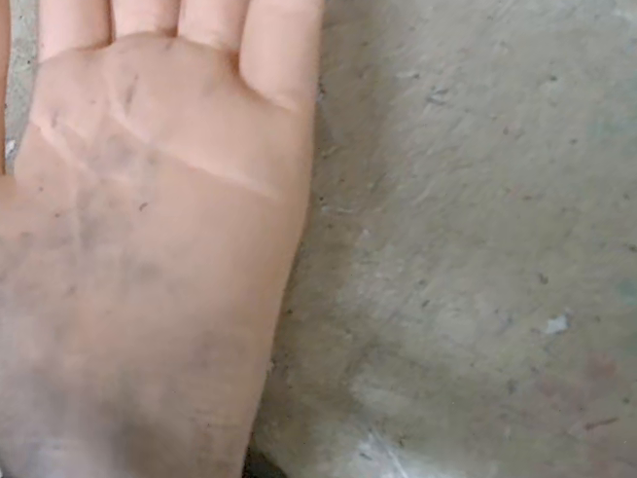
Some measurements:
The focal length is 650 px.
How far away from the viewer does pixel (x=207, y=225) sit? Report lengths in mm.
Approximately 133 millimeters
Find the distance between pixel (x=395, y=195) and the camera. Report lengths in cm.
Approximately 16.8 centimeters
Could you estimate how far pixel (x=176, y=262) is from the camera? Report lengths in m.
Approximately 0.132 meters
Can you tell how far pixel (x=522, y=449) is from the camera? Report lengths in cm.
Approximately 16.1 centimeters
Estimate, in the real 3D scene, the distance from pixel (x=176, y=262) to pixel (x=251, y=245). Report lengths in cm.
Approximately 1.5 centimeters
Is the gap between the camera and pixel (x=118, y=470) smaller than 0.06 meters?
No
